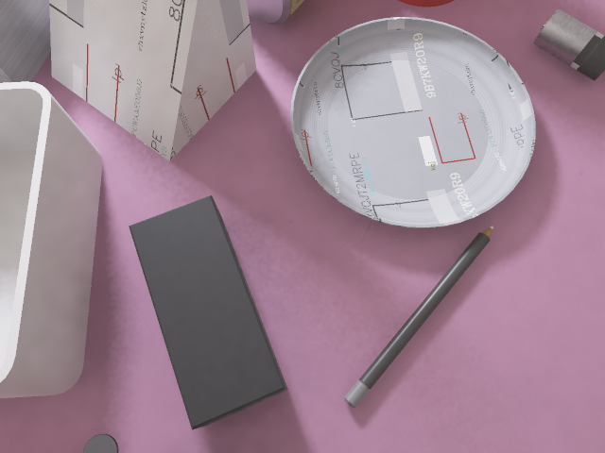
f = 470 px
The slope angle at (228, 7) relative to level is 90 degrees.
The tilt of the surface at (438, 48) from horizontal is 23 degrees.
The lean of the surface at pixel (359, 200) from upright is 65 degrees.
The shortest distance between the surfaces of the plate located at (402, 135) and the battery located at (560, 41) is 3.5 centimetres.
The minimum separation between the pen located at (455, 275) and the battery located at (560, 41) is 13.5 centimetres.
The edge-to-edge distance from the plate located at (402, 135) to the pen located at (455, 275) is 1.2 centimetres.
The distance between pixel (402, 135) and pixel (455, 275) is 10.1 centimetres.
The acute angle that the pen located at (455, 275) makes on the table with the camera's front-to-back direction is 43 degrees.
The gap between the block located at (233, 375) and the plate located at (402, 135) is 6.0 centimetres.
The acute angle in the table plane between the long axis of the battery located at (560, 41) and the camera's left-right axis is 41 degrees.
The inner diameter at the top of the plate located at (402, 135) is 15.5 centimetres.
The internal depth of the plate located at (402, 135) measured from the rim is 1.5 centimetres.
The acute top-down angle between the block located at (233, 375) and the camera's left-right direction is 67 degrees.
